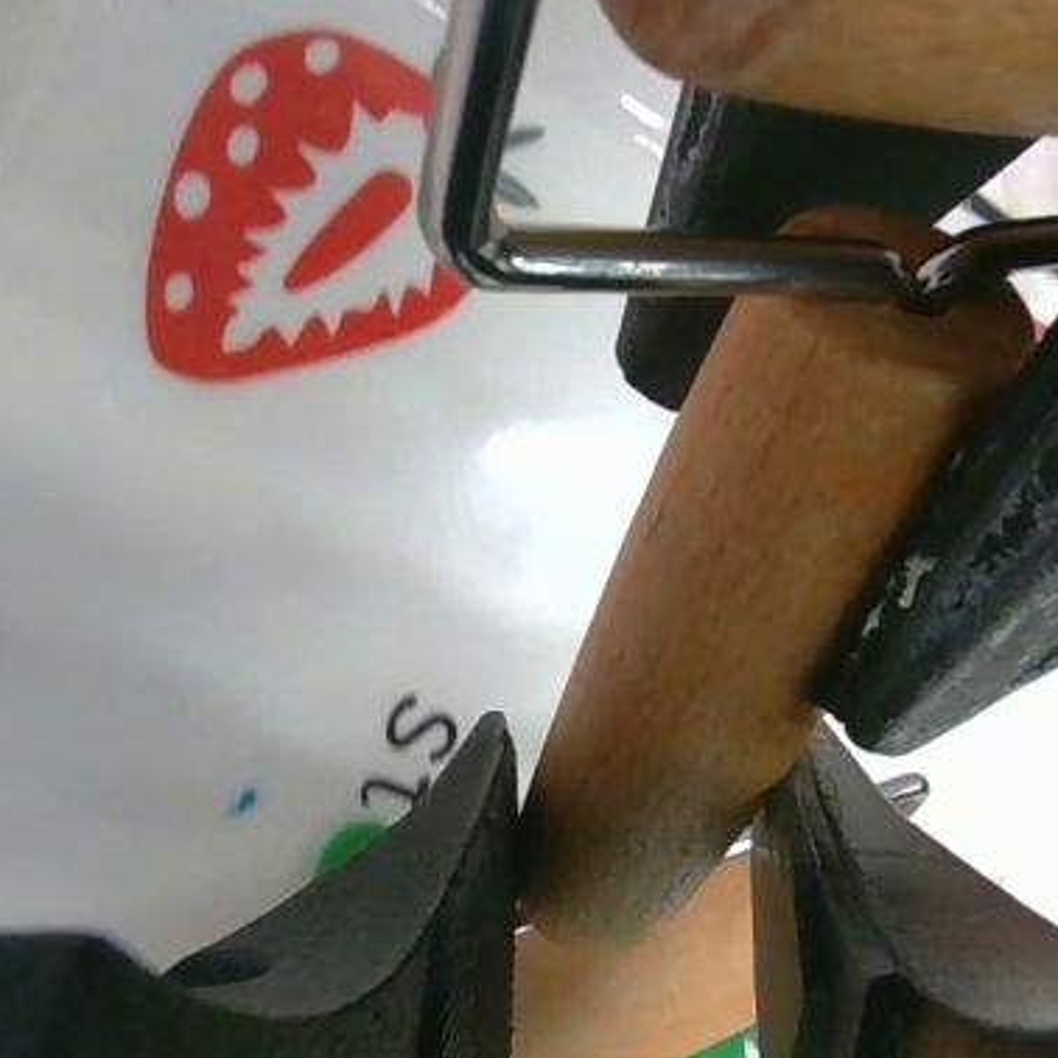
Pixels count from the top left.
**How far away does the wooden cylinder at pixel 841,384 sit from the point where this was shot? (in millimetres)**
77 millimetres.

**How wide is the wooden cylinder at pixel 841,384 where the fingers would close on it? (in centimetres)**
Probably around 1.8 centimetres.

